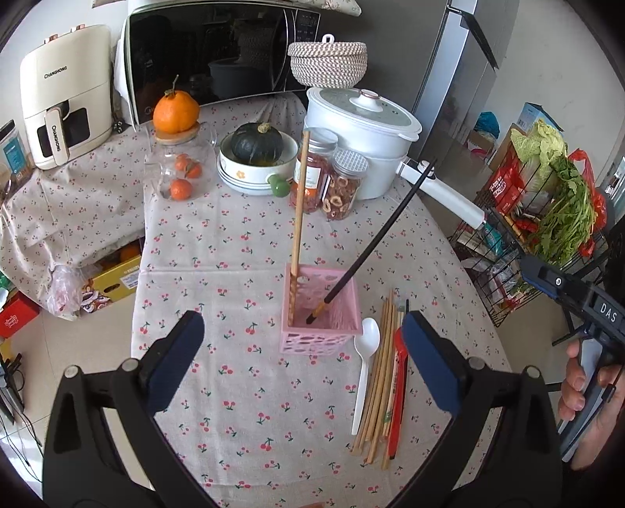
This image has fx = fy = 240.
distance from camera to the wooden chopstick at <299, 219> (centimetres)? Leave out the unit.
21.2
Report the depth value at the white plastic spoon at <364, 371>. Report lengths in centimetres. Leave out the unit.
26.7
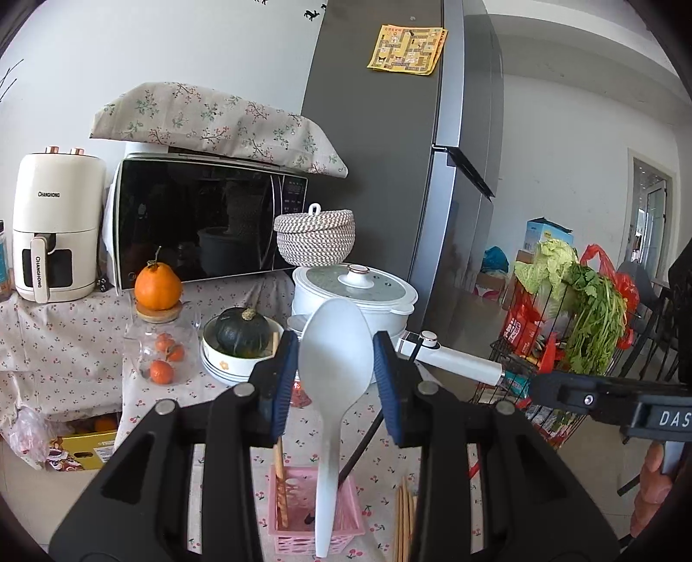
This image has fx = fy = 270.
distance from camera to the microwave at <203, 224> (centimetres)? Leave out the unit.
48.3
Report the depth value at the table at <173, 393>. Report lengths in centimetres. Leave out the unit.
33.8
